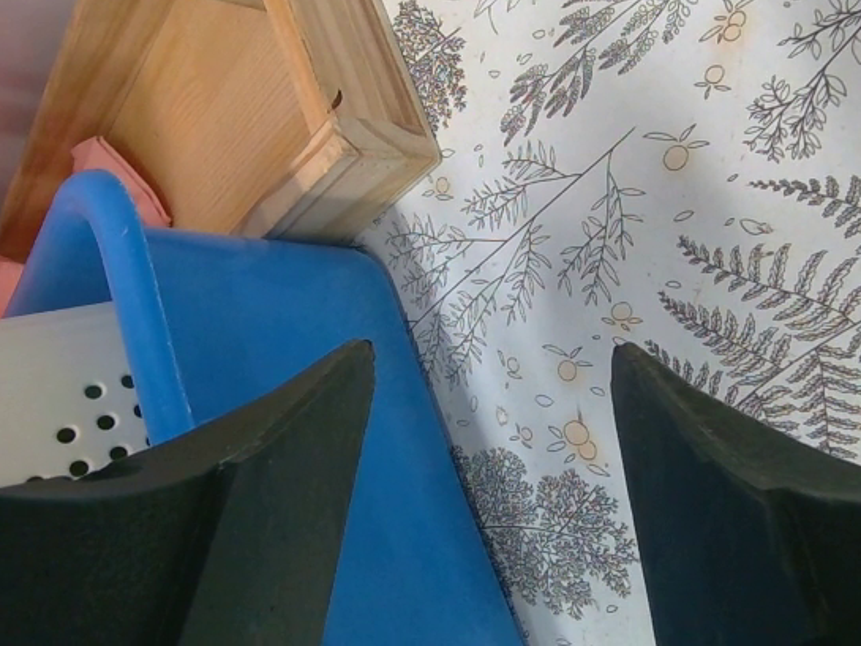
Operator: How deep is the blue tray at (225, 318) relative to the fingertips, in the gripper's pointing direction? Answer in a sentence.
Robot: Moving straight along its axis, the tool tip reaches the level of the blue tray at (225, 318) after 4.3 cm.
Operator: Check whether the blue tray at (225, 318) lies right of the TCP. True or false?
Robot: false
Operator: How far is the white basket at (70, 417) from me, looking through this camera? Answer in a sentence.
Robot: The camera is separated from the white basket at (70, 417) by 17.7 cm.
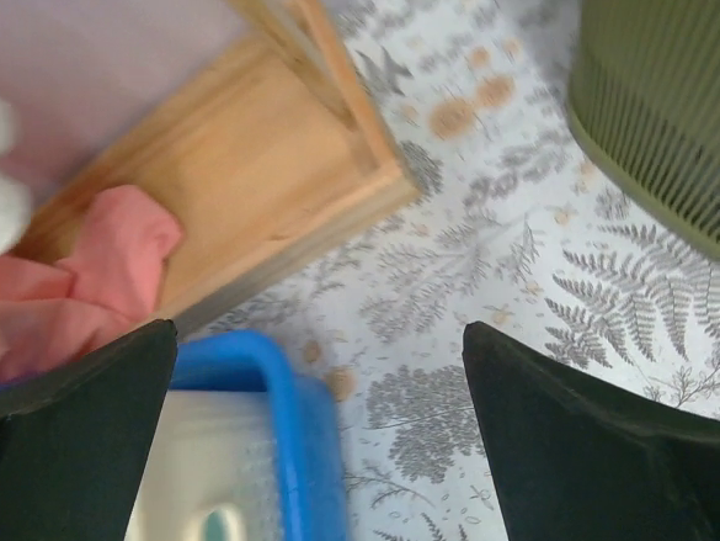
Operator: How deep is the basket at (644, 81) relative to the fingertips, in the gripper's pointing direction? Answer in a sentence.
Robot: Moving straight along its axis, the tool tip reaches the level of the basket at (644, 81) after 15.5 cm.
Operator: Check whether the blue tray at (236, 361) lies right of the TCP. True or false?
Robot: false
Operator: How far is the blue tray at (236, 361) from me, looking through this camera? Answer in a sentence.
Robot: The camera is separated from the blue tray at (236, 361) by 32.7 cm.
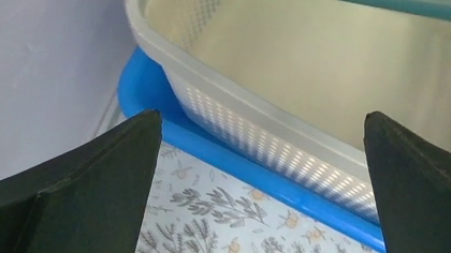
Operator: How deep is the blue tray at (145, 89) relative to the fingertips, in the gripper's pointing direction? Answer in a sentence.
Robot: Moving straight along its axis, the tool tip reaches the level of the blue tray at (145, 89) after 15.1 cm.
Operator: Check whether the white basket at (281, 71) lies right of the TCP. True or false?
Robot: true
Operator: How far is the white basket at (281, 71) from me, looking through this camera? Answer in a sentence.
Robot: The camera is separated from the white basket at (281, 71) by 49.2 cm.
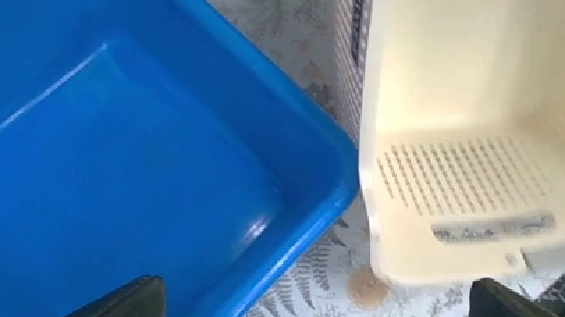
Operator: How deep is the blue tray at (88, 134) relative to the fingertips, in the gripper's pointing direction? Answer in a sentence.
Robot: Moving straight along its axis, the tool tip reaches the level of the blue tray at (88, 134) after 30.0 cm.
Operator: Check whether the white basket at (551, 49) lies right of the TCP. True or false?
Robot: true
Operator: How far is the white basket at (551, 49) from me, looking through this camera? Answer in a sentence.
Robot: The camera is separated from the white basket at (551, 49) by 46.1 cm.
